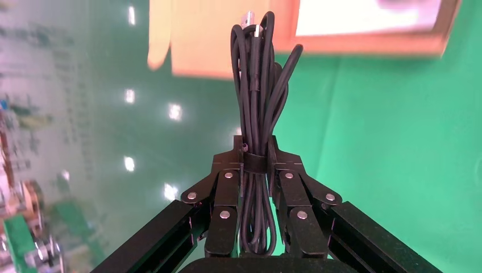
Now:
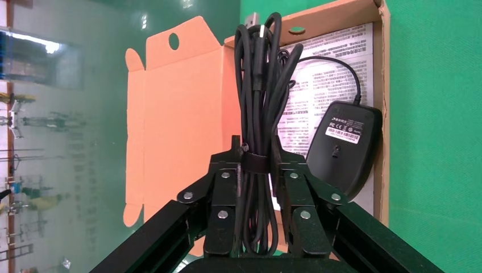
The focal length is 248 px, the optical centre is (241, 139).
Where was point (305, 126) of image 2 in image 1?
out of view
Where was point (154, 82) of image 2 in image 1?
out of view
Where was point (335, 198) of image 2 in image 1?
on the gripper
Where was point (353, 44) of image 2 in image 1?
out of view
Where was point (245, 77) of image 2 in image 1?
moved
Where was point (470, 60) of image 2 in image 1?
out of view
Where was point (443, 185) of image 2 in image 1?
out of view
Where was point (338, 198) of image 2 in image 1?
on the gripper
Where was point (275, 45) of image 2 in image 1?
moved
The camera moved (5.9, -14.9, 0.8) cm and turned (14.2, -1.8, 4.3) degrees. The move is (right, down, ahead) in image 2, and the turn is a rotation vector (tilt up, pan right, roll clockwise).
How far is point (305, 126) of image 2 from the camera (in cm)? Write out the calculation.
In image 1: out of view, so can't triangulate
Depth by eye ≈ 27.5 cm
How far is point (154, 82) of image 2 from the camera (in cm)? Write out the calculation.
In image 1: out of view, so can't triangulate
Depth by eye ≈ 40.6 cm
